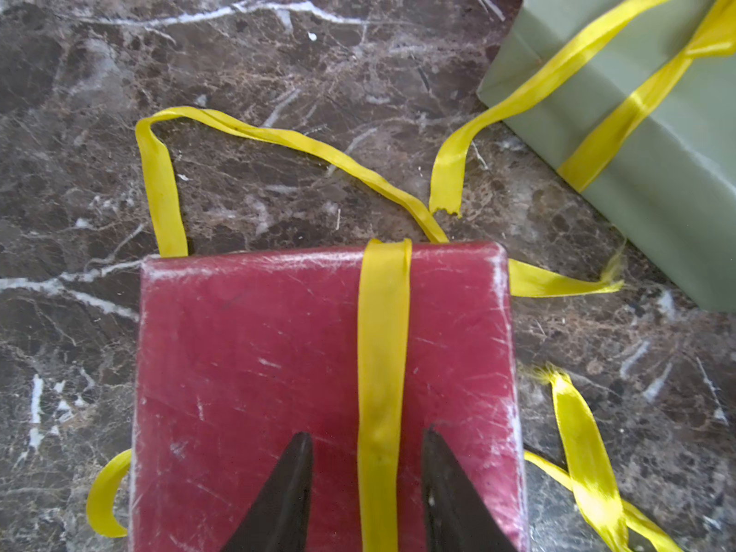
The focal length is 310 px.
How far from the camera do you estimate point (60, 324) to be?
0.611 ft

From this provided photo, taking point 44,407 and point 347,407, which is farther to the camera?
point 44,407

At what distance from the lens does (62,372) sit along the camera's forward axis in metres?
0.183

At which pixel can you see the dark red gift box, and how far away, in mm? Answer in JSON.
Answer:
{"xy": [262, 364], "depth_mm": 103}

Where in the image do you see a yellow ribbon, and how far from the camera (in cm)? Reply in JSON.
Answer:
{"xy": [382, 335], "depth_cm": 10.0}

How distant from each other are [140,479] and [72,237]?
0.555 ft

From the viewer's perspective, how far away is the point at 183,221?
19.2 cm

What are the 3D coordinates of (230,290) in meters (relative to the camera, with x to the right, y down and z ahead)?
(-0.047, 0.005, 0.106)

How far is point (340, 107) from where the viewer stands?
197 mm

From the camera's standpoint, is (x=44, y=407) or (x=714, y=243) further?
(x=44, y=407)

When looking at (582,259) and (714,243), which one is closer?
(714,243)

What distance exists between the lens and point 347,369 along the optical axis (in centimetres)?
10.2

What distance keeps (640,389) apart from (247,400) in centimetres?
20.1

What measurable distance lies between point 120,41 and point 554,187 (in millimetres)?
300

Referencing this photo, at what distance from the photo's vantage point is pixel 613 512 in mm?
156

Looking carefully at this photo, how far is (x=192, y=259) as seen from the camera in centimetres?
11.0

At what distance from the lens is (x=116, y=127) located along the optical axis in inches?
7.94

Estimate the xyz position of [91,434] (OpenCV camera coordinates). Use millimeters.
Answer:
(-161, 86, 177)

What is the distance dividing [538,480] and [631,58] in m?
0.189
